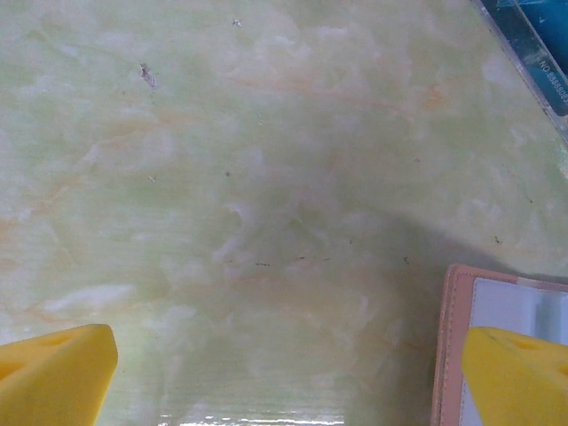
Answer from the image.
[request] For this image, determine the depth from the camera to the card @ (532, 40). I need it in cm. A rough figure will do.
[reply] The card @ (532, 40) sits 17 cm from the camera.
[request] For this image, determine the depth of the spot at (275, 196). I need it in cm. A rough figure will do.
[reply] The spot at (275, 196) sits 15 cm from the camera.
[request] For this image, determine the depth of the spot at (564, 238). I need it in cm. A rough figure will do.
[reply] The spot at (564, 238) sits 18 cm from the camera.
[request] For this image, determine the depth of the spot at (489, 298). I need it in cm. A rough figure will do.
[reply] The spot at (489, 298) sits 16 cm from the camera.
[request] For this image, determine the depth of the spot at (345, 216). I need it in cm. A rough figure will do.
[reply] The spot at (345, 216) sits 16 cm from the camera.
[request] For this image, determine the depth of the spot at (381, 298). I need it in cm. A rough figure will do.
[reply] The spot at (381, 298) sits 16 cm from the camera.
